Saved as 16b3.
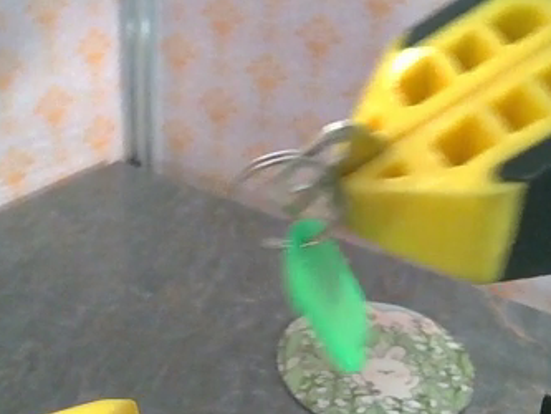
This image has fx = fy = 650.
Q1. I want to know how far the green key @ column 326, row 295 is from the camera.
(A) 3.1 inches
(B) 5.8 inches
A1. B

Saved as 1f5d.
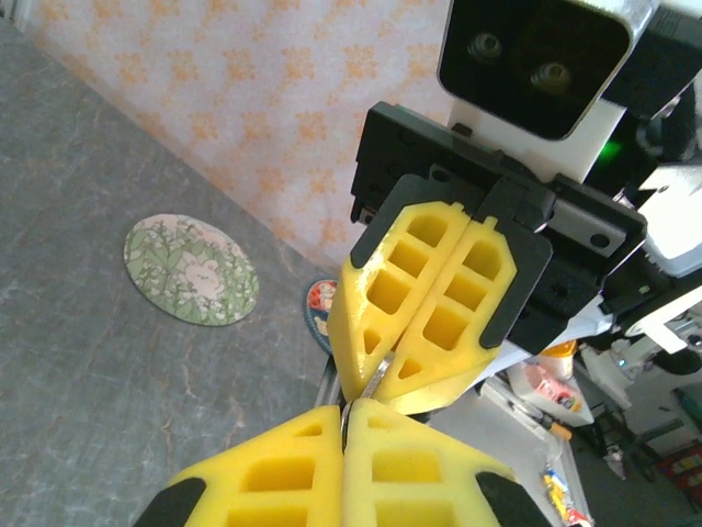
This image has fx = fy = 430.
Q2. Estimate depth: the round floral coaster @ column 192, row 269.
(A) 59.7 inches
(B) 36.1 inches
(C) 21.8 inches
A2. C

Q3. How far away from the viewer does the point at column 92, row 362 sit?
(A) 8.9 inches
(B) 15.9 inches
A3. B

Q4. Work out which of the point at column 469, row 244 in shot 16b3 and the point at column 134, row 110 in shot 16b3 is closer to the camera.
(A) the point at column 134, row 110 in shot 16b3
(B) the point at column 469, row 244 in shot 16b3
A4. B

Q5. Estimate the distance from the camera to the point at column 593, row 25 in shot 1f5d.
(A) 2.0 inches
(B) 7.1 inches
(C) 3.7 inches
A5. C

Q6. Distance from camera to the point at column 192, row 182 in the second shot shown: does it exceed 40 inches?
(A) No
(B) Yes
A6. A

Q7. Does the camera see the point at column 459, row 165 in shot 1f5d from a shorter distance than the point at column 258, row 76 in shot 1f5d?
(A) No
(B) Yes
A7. B

